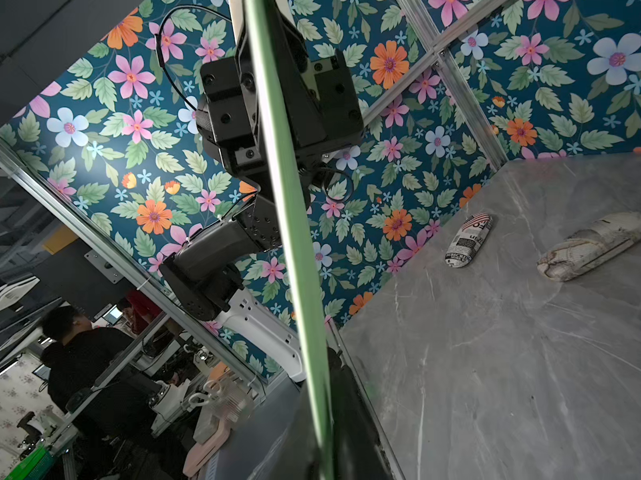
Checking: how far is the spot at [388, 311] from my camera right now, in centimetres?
In camera coordinates, the spot at [388, 311] has a depth of 72.3 centimetres.
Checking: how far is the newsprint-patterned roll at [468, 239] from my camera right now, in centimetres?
In camera coordinates, the newsprint-patterned roll at [468, 239] has a depth of 65.0 centimetres.
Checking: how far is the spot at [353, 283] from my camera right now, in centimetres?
In camera coordinates, the spot at [353, 283] has a depth of 89.6 centimetres.
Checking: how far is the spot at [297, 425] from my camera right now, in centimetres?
In camera coordinates, the spot at [297, 425] has a depth of 7.3 centimetres.
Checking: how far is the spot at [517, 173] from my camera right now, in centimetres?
In camera coordinates, the spot at [517, 173] has a depth of 76.9 centimetres.
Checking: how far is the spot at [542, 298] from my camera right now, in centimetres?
In camera coordinates, the spot at [542, 298] has a depth of 47.1 centimetres.
